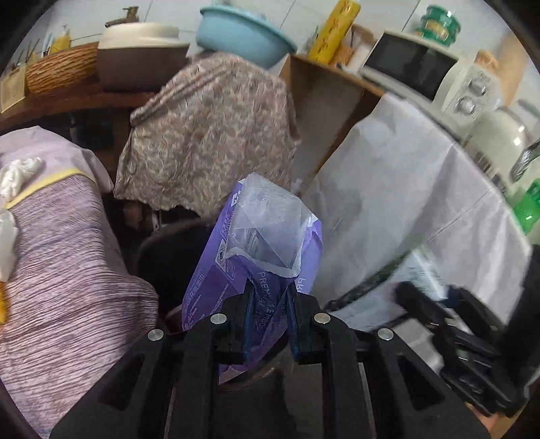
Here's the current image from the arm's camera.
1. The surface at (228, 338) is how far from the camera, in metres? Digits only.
0.067
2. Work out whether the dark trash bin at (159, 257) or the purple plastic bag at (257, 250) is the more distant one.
dark trash bin
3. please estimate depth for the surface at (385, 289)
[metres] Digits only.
0.130
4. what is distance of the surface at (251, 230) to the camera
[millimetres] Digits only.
111
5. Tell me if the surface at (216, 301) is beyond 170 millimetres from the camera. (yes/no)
No
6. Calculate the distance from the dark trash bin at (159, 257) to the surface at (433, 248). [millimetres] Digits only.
515
